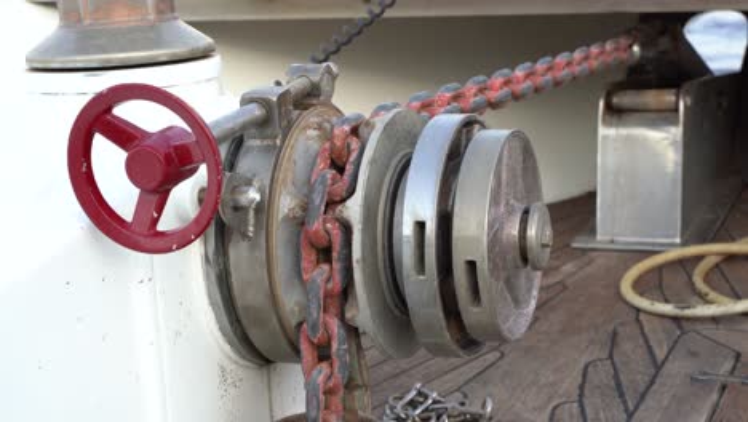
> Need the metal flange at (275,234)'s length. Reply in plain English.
Physically, the metal flange at (275,234) is about 0.30 metres in length.
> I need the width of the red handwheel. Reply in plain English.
To fit around the red handwheel, the fingers should spread 0.19 metres.
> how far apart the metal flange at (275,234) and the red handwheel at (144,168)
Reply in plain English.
The 3D distance between the metal flange at (275,234) and the red handwheel at (144,168) comes to 0.21 metres.
